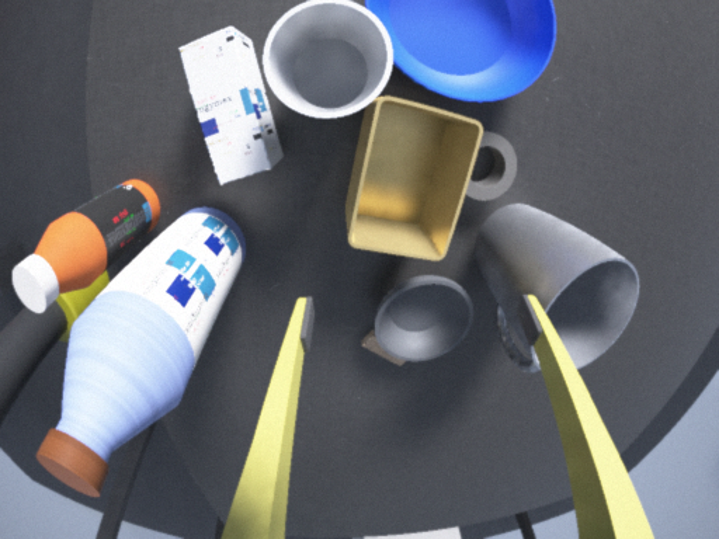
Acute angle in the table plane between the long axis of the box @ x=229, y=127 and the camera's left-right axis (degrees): 77
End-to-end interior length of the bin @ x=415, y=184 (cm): 9
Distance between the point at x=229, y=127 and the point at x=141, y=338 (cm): 13
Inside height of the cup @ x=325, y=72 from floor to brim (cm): 8
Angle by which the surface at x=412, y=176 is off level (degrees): 0
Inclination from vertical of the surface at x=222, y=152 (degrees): 90
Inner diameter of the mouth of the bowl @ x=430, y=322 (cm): 8
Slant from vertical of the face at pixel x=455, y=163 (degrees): 0
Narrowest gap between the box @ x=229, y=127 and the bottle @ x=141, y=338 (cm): 4
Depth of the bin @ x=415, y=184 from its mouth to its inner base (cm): 6
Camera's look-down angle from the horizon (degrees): 61
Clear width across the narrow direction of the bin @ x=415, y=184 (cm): 6
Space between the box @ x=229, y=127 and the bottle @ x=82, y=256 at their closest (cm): 8
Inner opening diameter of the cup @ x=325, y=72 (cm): 5
